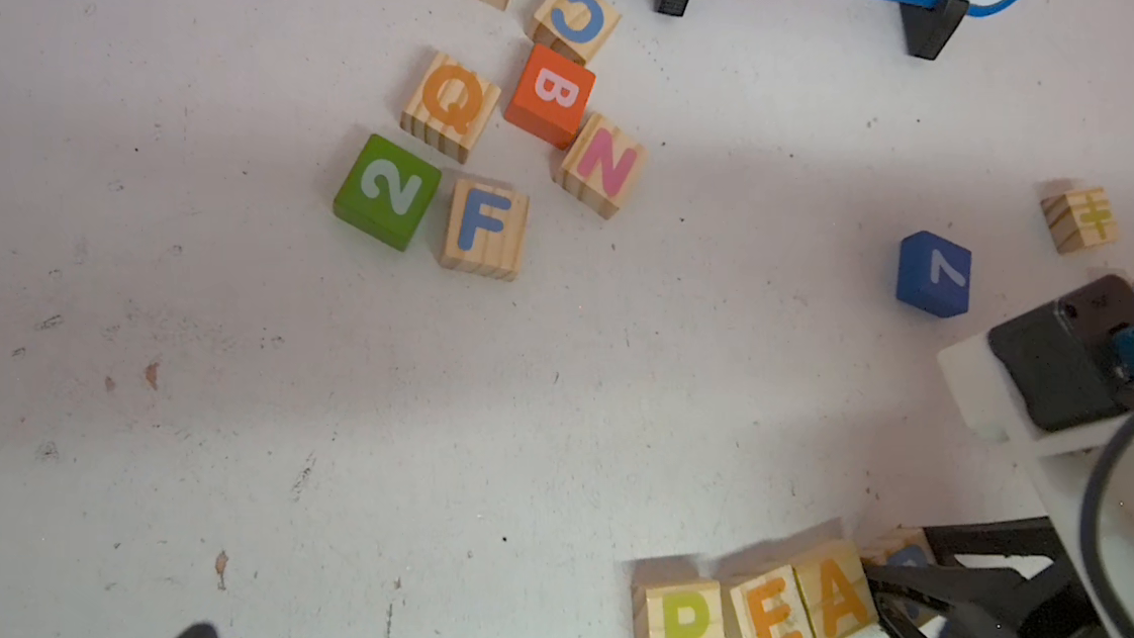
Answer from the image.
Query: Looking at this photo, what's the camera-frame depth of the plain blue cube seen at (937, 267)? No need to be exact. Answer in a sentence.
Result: Measured from the camera, the plain blue cube seen at (937, 267) is 319 millimetres away.
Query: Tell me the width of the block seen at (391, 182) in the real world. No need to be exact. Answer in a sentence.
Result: The true width of the block seen at (391, 182) is 30 millimetres.
